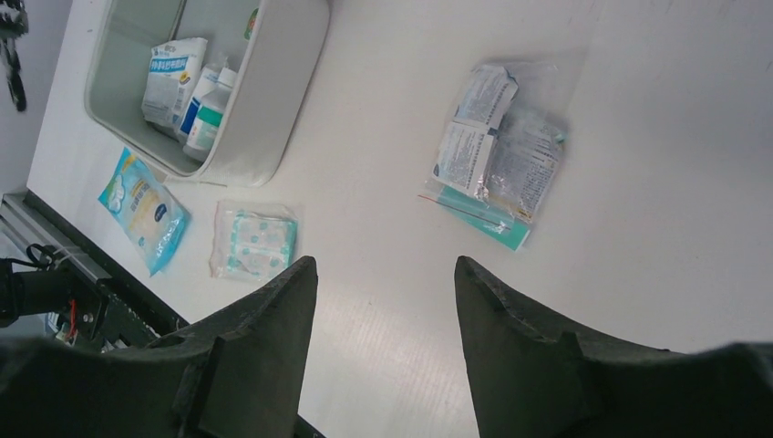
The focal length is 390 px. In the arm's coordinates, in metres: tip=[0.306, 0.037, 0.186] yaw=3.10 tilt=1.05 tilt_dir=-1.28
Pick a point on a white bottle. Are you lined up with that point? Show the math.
White bottle: pixel (200, 143)
Going straight down, the gripper lands at: (499, 255)
Error right in the picture ≈ -0.291 m
Error up in the picture ≈ 0.114 m
Picture right, in the arm's axes = (cos(yaw), sin(yaw)) = (cos(3.10), sin(3.10)) = (-0.999, 0.042)
Picture up, in the arm's axes = (-sin(yaw), cos(yaw)) = (-0.042, -0.999)
Move = error right × picture right + error up × picture up = -0.291 × (-0.999, 0.042) + 0.114 × (-0.042, -0.999) = (0.286, -0.126) m
Target = tip + move = (0.306, 0.037) + (0.286, -0.126) = (0.592, -0.089) m
Distance to move = √(0.286² + (-0.126)²) = 0.313 m
Lined up (within 0.02 m)? 0.313 ≥ 0.02, so no
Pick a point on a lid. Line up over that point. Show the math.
Lid: pixel (226, 73)
Going straight down, the gripper lands at: (499, 255)
Error right in the picture ≈ -0.266 m
Error up in the picture ≈ 0.187 m
Picture right, in the arm's axes = (cos(yaw), sin(yaw)) = (cos(3.10), sin(3.10)) = (-0.999, 0.042)
Picture up, in the arm's axes = (-sin(yaw), cos(yaw)) = (-0.042, -0.999)
Move = error right × picture right + error up × picture up = -0.266 × (-0.999, 0.042) + 0.187 × (-0.042, -0.999) = (0.258, -0.198) m
Target = tip + move = (0.306, 0.037) + (0.258, -0.198) = (0.564, -0.161) m
Distance to move = √(0.258² + (-0.198)²) = 0.325 m
Lined up before the move (within 0.02 m)? 0.325 ≥ 0.02, so no
